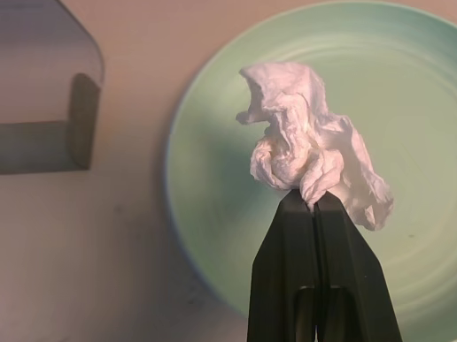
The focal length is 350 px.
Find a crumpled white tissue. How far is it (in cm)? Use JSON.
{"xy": [305, 147], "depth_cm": 12.0}
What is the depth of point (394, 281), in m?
0.179
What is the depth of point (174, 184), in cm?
18.3
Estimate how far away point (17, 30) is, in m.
0.211
